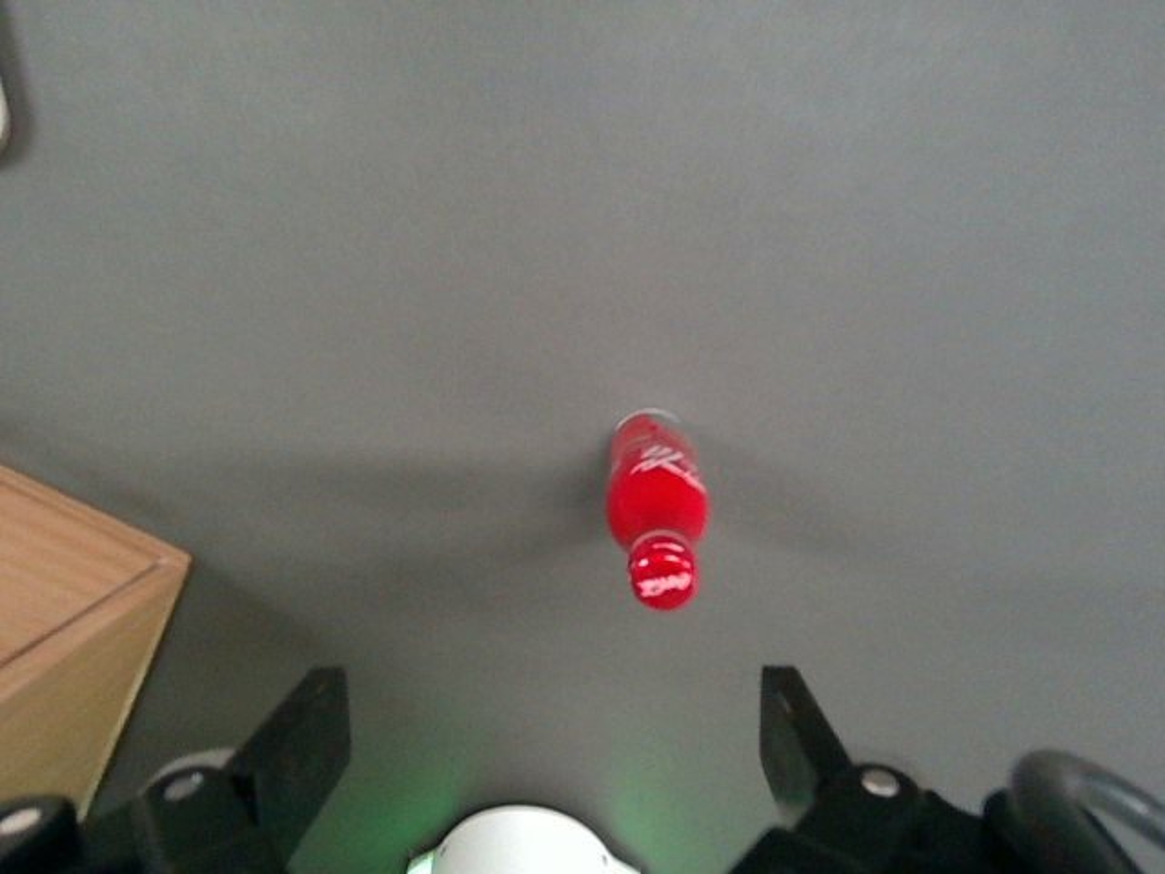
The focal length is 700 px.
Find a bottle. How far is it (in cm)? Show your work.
Location: (658, 499)
Edges: (607, 509), (707, 509)
Size in the image = 707 - 607 = 100 px
True size ≈ 4.6 cm
Distance = focal length × true size / size in the image = 700 × 4.6 / 100 = 32.2 cm
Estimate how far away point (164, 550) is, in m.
0.476
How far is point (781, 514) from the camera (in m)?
0.467
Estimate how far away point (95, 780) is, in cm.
52.6
